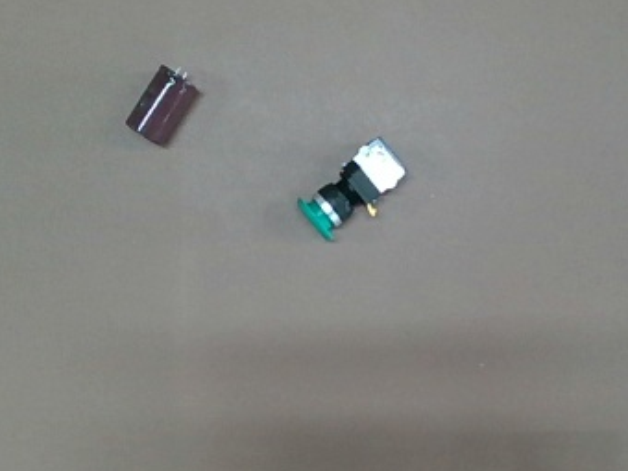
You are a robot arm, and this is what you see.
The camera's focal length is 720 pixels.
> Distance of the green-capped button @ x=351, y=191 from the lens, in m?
Close to 0.523 meters.
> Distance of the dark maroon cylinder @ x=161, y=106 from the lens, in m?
Close to 0.518 meters.
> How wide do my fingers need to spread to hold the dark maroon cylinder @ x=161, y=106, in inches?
About 1.3 inches across.
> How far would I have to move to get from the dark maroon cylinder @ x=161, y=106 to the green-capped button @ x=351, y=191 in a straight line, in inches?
Approximately 6.0 inches.
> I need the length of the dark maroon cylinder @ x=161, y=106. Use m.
close to 0.054 meters
